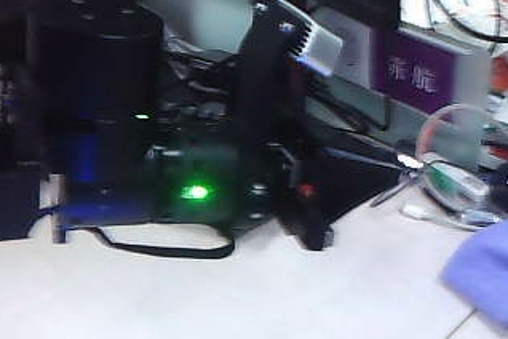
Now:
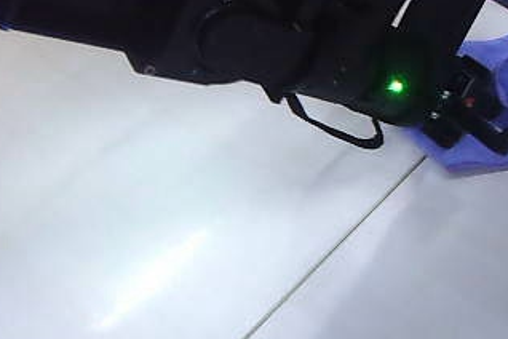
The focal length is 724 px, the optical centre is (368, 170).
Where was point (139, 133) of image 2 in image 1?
out of view
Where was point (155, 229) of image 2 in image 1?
out of view
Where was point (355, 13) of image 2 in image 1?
moved
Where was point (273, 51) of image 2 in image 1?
moved
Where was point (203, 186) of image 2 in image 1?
out of view
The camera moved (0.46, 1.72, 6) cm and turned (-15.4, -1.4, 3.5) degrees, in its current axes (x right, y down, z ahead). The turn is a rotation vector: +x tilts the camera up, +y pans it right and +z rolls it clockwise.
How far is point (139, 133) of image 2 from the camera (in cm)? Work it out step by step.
Same point in image 1: out of view, so can't triangulate
Depth by eye ≈ 56.9 cm
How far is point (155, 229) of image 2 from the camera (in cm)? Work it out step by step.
Same point in image 1: out of view, so can't triangulate
Depth by eye ≈ 50.9 cm
